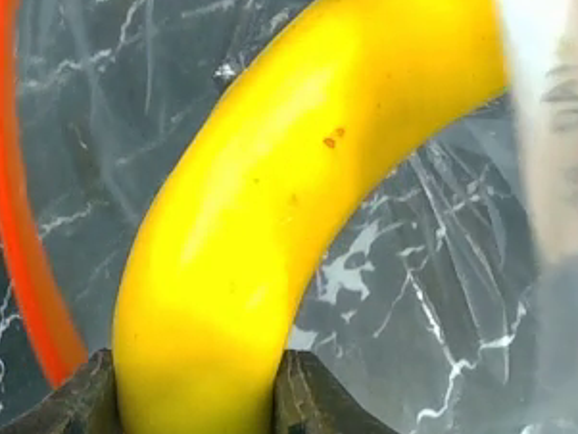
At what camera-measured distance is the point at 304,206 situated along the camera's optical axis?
0.123 m

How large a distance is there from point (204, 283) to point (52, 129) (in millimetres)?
200

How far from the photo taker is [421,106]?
125mm

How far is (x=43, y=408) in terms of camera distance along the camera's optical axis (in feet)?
0.342

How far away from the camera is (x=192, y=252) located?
0.120m

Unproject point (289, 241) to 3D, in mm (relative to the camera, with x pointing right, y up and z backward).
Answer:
(0, -4, -123)

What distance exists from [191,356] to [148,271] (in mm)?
15

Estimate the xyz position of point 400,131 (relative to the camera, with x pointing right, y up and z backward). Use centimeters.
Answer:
(1.8, 1.4, -12.6)

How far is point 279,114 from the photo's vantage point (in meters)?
0.121

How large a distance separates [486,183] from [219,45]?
0.122 metres

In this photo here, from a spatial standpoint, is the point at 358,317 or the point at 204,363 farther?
the point at 358,317

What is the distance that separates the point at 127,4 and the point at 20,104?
0.060 meters

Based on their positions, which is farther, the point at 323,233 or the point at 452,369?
the point at 452,369

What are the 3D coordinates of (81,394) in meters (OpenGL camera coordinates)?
(-0.032, -0.027, -0.112)

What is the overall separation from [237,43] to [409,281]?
0.117 meters

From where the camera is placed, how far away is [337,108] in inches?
4.79

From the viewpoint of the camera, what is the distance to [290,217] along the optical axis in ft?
0.403

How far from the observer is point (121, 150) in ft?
0.972

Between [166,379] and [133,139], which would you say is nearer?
[166,379]

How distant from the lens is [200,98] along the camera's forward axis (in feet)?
0.982
